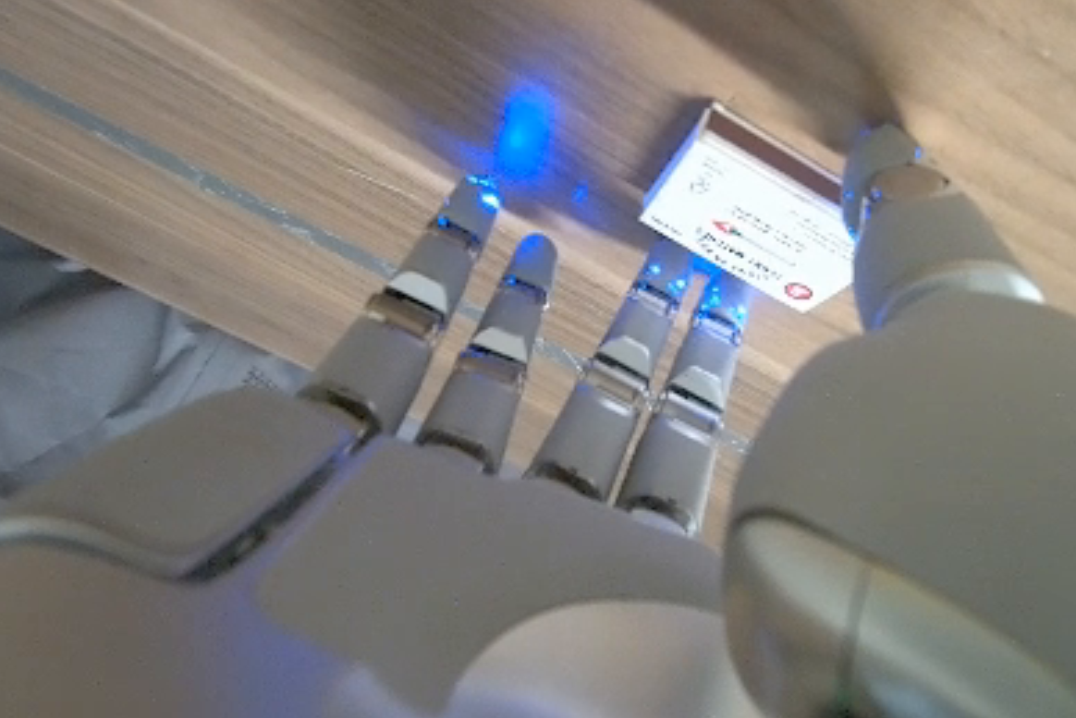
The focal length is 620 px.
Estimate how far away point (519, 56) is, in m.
0.15
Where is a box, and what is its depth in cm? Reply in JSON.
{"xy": [744, 200], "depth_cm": 14.5}
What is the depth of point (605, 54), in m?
0.14
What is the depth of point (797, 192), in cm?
14.0
